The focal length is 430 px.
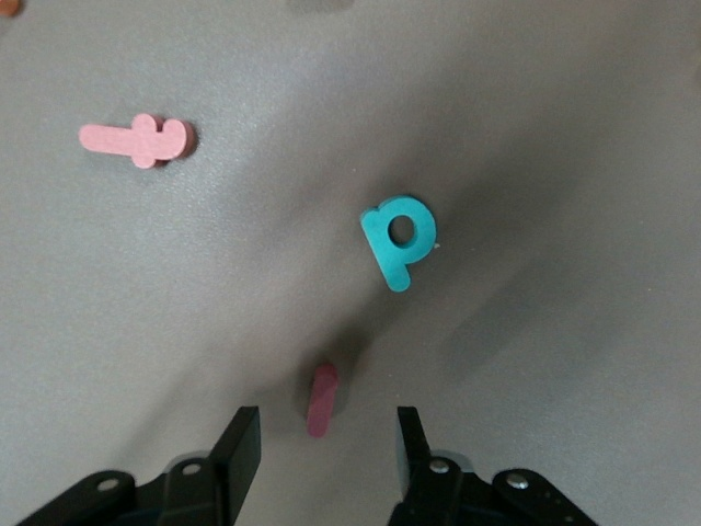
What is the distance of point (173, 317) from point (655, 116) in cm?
19.5

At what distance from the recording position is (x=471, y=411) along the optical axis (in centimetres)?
17.8

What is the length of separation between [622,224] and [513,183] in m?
0.048

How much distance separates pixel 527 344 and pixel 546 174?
0.068 m

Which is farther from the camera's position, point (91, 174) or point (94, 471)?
point (94, 471)

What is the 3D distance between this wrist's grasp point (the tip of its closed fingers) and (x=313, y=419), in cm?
0.7

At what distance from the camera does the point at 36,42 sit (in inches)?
5.35

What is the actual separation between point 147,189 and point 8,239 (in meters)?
0.053

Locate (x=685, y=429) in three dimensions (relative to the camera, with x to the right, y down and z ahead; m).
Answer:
(0.148, 0.072, 0.188)

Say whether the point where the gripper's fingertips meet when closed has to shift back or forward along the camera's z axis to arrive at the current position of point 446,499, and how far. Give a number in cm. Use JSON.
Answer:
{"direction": "back", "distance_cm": 6.6}

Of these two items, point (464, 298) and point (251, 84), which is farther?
point (464, 298)

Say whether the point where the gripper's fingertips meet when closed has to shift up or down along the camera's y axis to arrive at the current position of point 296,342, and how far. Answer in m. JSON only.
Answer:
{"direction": "up", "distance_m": 0.033}

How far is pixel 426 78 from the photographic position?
14.7cm

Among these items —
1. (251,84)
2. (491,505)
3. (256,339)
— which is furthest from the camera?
(256,339)

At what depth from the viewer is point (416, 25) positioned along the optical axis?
0.143 m

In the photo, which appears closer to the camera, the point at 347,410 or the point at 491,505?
the point at 491,505

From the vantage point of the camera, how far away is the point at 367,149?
0.151 metres

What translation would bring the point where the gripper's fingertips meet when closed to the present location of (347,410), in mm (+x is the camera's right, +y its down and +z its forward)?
(8, -4, 9)

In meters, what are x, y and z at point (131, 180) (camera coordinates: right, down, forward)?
(-0.078, -0.031, 0.147)

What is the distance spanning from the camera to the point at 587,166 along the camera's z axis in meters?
0.158

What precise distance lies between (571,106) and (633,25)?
34mm

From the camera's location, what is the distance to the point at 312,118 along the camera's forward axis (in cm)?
14.7

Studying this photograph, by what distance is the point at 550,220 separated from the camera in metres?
0.162

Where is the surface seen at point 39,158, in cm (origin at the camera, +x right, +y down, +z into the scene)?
(-10.7, -3.7, 14.4)

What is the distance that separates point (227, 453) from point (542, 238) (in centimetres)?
13.4

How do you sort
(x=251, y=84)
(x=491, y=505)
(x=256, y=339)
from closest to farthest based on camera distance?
(x=491, y=505)
(x=251, y=84)
(x=256, y=339)

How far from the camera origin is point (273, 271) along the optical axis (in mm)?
158
